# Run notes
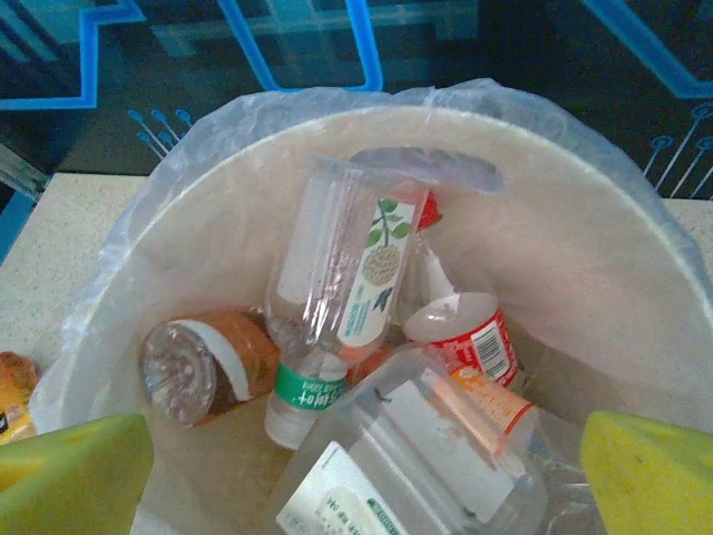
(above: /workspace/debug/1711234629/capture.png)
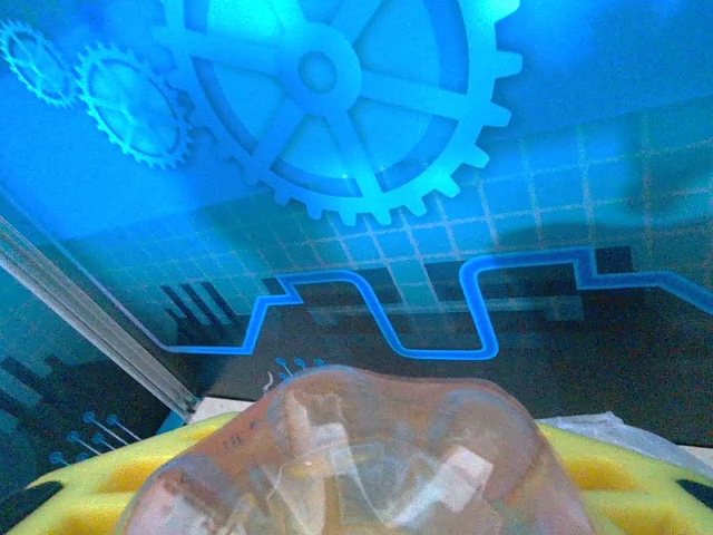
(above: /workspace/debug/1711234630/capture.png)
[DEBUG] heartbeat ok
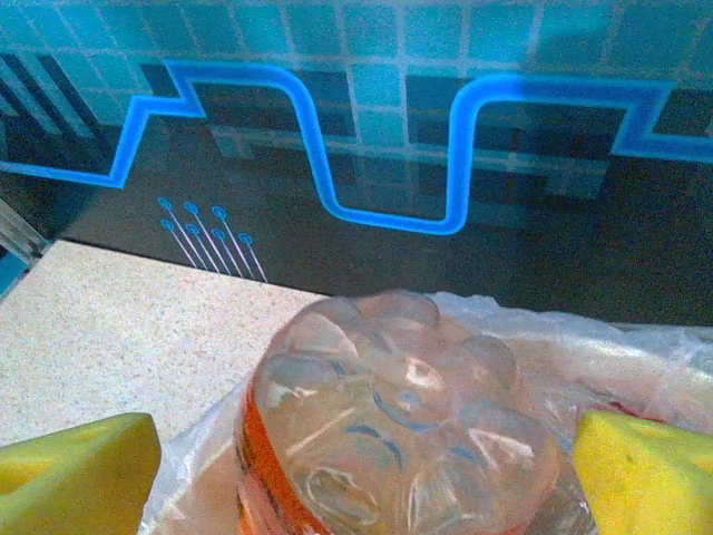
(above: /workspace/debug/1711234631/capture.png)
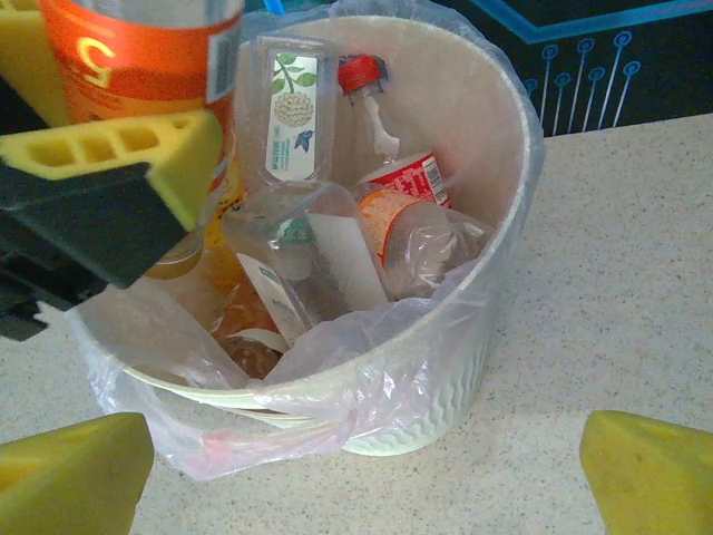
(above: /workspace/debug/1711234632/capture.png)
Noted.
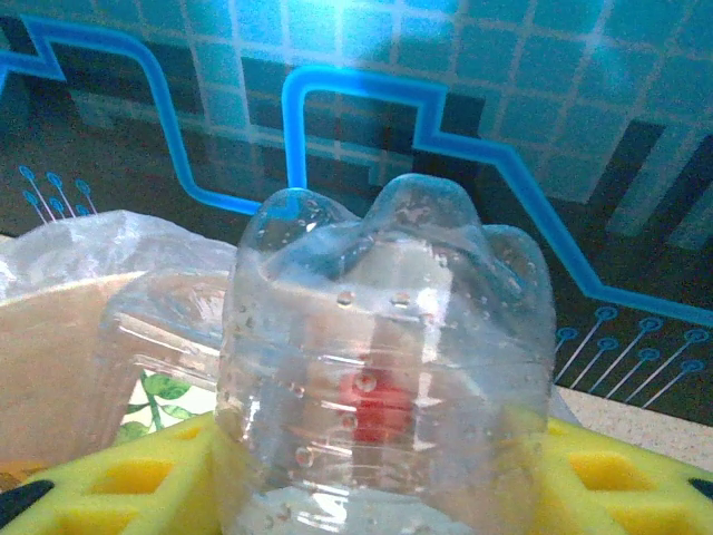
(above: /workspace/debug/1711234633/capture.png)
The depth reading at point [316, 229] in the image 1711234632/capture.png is 22.6 centimetres.
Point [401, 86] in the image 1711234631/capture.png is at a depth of 28.4 centimetres.
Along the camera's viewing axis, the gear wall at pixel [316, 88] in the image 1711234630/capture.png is 34.0 centimetres out.
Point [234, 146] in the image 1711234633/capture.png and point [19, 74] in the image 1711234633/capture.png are 20.6 centimetres apart.
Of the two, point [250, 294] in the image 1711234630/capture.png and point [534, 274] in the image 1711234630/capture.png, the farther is point [250, 294] in the image 1711234630/capture.png.
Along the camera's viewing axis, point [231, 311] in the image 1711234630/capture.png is 61.5 centimetres out.
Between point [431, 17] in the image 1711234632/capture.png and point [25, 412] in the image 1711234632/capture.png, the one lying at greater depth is point [25, 412] in the image 1711234632/capture.png.
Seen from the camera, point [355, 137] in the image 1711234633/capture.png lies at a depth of 32.9 centimetres.
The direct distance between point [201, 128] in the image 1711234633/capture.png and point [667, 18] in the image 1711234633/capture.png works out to 32.6 centimetres.
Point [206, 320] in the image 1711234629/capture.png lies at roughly 23.0 centimetres from the camera.
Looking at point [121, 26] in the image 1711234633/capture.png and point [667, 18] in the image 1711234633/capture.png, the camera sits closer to point [667, 18] in the image 1711234633/capture.png.
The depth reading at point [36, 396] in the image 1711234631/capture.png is 51.1 centimetres.
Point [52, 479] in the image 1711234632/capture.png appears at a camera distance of 6.6 centimetres.
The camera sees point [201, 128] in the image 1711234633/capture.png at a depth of 36.6 centimetres.
